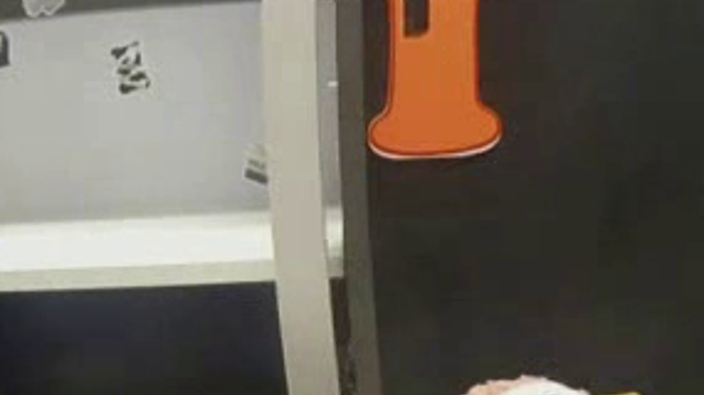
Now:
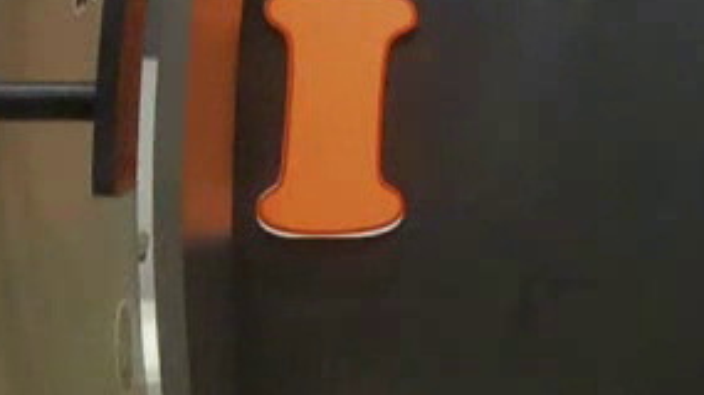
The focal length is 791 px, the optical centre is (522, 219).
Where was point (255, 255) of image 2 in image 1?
[374, 179]
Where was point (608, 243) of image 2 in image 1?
[690, 156]
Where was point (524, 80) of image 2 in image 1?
[605, 10]
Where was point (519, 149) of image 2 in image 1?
[605, 72]
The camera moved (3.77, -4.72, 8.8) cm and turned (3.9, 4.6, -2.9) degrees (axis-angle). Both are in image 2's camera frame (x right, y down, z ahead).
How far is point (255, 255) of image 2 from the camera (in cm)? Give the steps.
Same point in image 1: (374, 179)
Lens distortion: too large to triangulate
Depth ≈ 82.2 cm
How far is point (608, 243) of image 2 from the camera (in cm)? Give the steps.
Same point in image 1: (690, 156)
Lens distortion: too large to triangulate
Depth ≈ 95.9 cm
